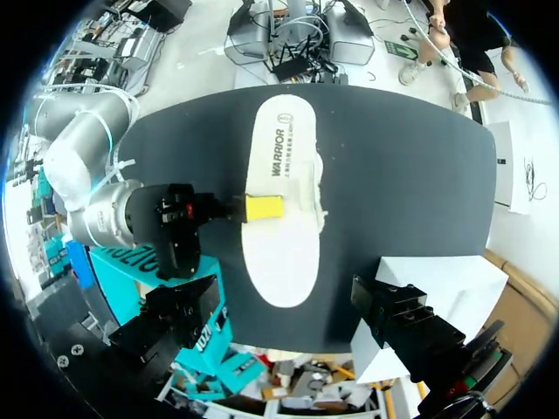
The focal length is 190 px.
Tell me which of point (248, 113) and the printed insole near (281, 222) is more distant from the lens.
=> Point (248, 113).
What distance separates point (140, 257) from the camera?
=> 33.4 cm.
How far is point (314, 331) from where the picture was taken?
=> 41.2 cm.
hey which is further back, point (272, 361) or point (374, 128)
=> Point (272, 361).
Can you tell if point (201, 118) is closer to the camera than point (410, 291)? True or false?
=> False.
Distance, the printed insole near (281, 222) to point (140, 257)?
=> 38.3 cm.
